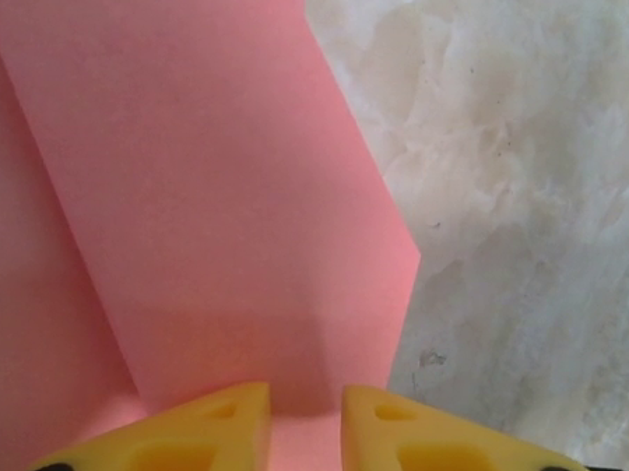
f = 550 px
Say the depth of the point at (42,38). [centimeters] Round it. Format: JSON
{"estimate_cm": 7}
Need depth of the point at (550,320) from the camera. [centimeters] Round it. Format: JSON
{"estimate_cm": 23}
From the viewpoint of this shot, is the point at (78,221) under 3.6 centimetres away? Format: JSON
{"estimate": false}
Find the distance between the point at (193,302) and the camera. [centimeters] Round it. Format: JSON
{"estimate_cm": 9}
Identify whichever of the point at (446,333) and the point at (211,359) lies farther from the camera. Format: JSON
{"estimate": "point at (446,333)"}
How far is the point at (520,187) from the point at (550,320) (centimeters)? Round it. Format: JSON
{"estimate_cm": 7}
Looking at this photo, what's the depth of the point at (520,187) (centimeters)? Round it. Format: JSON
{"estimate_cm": 18}
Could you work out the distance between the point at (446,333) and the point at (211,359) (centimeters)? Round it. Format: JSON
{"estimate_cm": 10}
